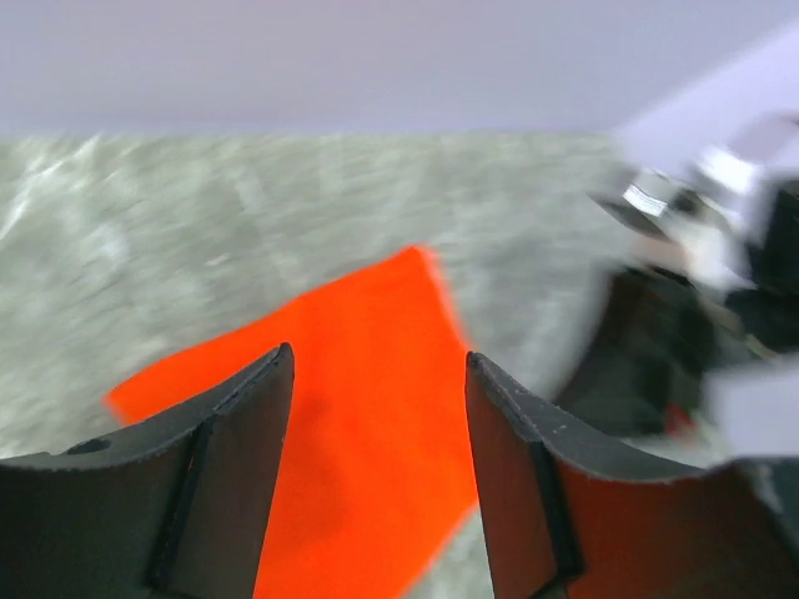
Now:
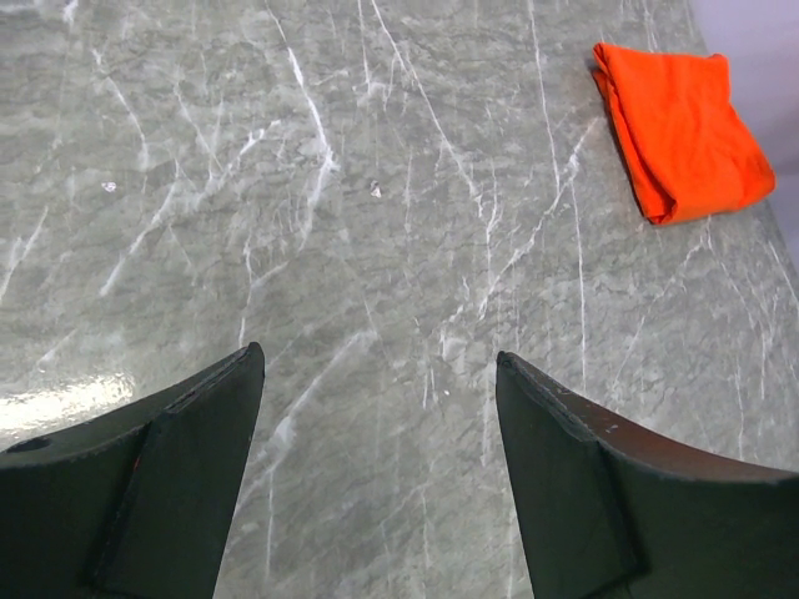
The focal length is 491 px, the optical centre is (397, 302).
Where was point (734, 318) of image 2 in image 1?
hidden
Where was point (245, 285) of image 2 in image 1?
out of view
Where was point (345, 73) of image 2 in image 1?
hidden
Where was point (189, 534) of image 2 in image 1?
on the gripper
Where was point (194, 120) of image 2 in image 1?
hidden
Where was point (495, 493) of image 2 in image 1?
out of view
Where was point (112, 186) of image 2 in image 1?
out of view
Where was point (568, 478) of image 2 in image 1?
on the gripper
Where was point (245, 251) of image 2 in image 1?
out of view
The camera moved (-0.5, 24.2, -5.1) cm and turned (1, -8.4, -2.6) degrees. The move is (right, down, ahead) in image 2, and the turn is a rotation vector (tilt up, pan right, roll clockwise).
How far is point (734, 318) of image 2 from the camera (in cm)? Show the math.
Match in image 1: hidden, so can't triangulate
Estimated depth: about 55.2 cm
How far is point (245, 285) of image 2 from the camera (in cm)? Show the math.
Match in image 1: out of view, so can't triangulate
Estimated depth: about 31.0 cm
